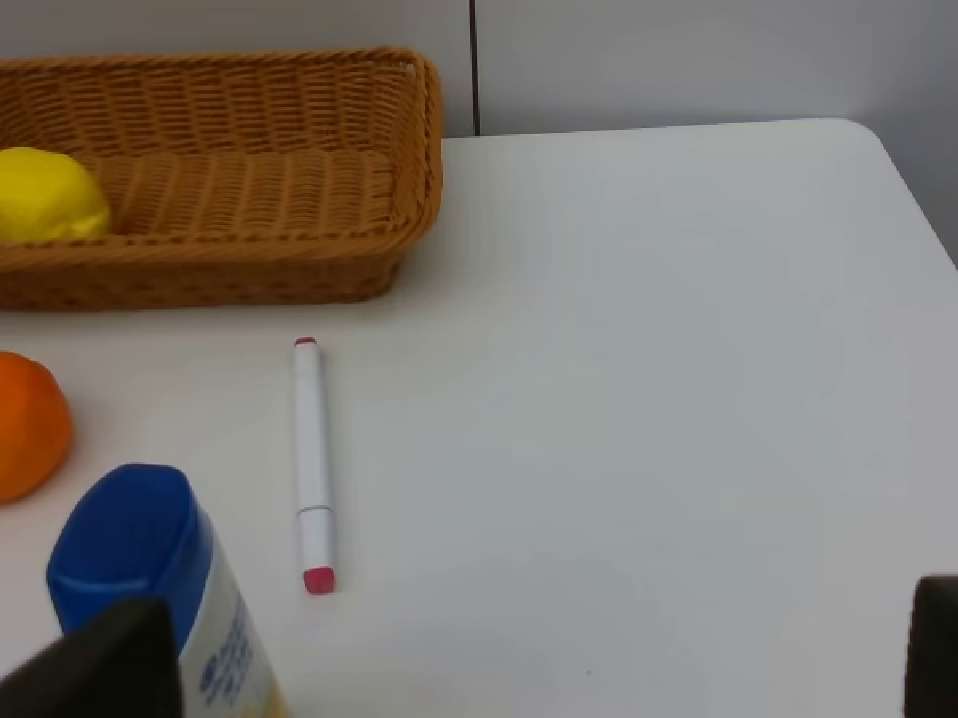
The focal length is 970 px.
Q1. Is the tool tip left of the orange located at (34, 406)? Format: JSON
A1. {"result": false}

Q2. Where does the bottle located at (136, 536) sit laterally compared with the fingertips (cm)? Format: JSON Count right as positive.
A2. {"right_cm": -9.6}

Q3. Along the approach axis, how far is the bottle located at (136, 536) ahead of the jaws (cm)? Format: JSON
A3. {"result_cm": 12.0}

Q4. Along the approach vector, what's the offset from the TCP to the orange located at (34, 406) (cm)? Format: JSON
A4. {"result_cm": 30.7}

